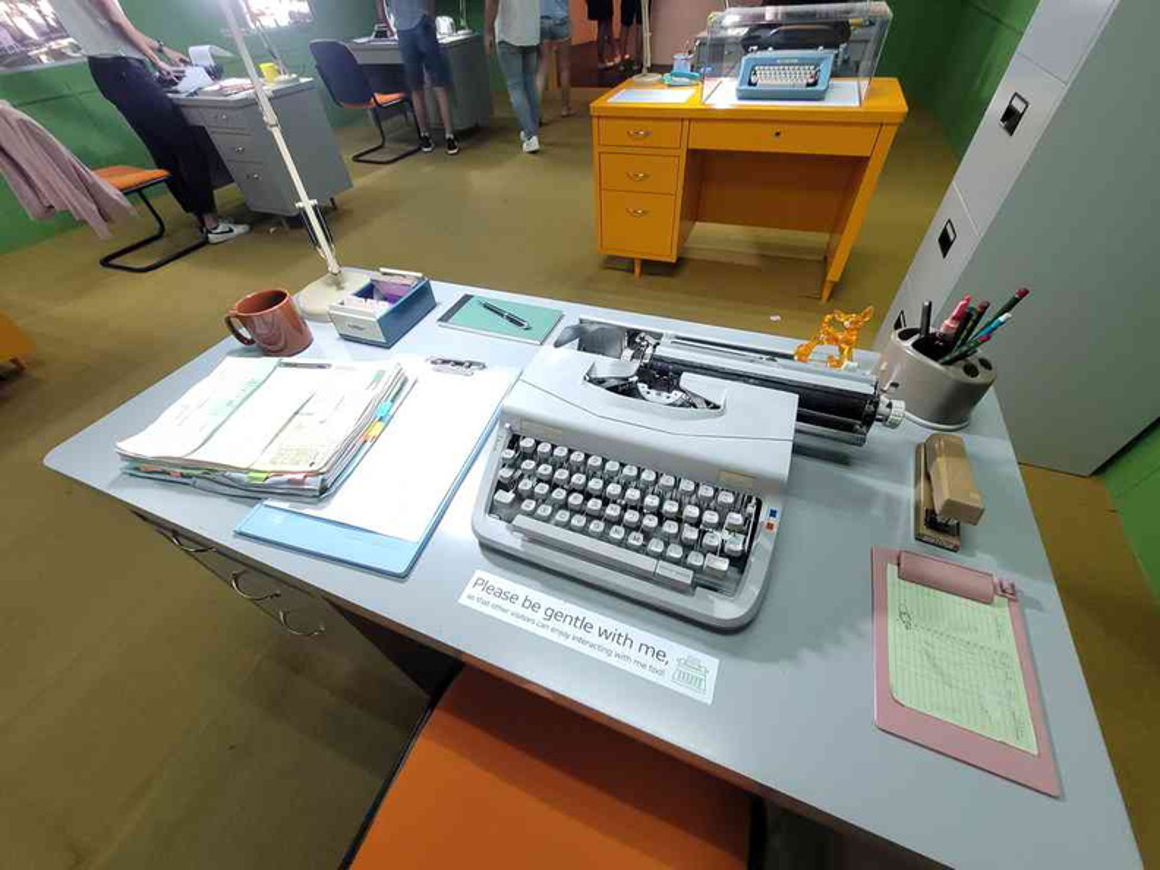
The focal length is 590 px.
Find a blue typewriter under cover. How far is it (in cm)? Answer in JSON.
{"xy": [785, 75], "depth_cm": 179.6}
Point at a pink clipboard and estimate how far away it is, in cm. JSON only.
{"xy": [941, 728], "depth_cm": 52.4}
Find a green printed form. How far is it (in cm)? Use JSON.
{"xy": [957, 661], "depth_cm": 56.1}
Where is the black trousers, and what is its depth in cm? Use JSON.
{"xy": [157, 128], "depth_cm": 252.1}
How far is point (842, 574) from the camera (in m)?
0.633
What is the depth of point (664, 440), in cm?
61.5
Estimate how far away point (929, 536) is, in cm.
65.4
